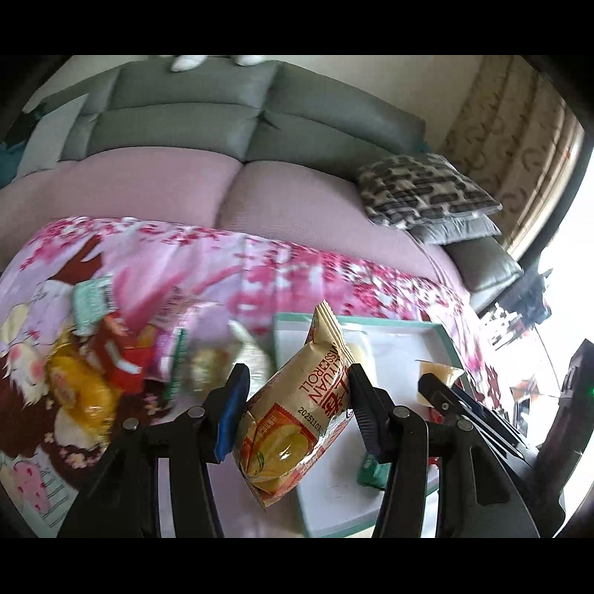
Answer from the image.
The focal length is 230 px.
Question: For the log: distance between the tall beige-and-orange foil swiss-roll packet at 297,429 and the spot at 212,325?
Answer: roughly 18.2 centimeters

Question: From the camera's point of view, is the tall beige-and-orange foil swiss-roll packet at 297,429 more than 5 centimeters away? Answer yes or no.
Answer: yes

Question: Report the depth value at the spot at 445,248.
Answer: roughly 65.7 centimeters

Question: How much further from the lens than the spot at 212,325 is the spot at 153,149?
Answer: roughly 29.7 centimeters

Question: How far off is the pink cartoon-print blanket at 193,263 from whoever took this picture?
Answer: roughly 28.2 centimeters

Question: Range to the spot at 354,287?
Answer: roughly 35.6 centimeters

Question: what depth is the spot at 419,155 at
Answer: roughly 55.6 centimeters

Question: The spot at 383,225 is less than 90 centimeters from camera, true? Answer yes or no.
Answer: yes

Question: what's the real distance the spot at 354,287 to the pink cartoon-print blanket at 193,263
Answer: roughly 24.5 centimeters

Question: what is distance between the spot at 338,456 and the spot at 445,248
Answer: roughly 76.5 centimeters

